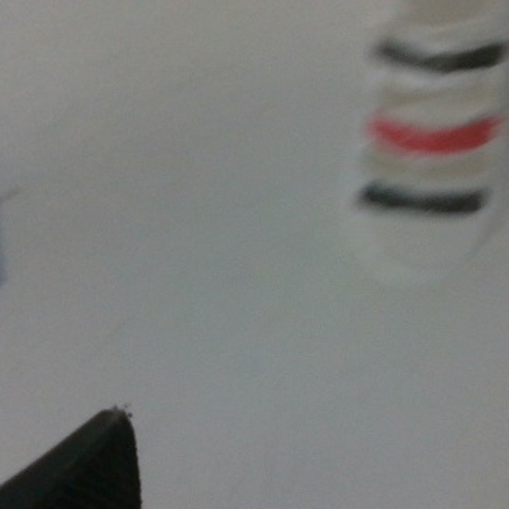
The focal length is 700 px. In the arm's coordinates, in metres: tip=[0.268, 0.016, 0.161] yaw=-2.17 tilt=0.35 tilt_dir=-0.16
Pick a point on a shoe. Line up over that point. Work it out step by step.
Shoe: pixel (431, 149)
Going straight down, the gripper lands at: (387, 355)
Error right in the picture ≈ 0.015 m
Error up in the picture ≈ 0.070 m
Picture right, in the arm's axes = (cos(yaw), sin(yaw)) = (cos(-2.17), sin(-2.17)) = (-0.564, -0.826)
Picture up, in the arm's axes = (-sin(yaw), cos(yaw)) = (0.826, -0.564)
Move = error right × picture right + error up × picture up = 0.015 × (-0.564, -0.826) + 0.070 × (0.826, -0.564) = (0.049, -0.052) m
Goal = tip + move = (0.268, 0.016) + (0.049, -0.052) = (0.317, -0.036) m
Distance to move = √(0.049² + (-0.052)²) = 0.071 m
Already lined up (within 0.02 m)? 0.071 ≥ 0.02, so no
